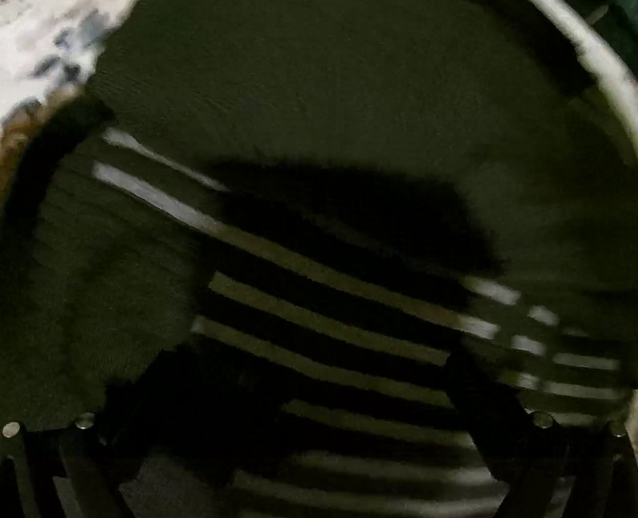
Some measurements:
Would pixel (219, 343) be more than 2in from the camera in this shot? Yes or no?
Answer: yes
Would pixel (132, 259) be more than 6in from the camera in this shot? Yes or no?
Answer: no
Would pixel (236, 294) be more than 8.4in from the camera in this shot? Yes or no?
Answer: no
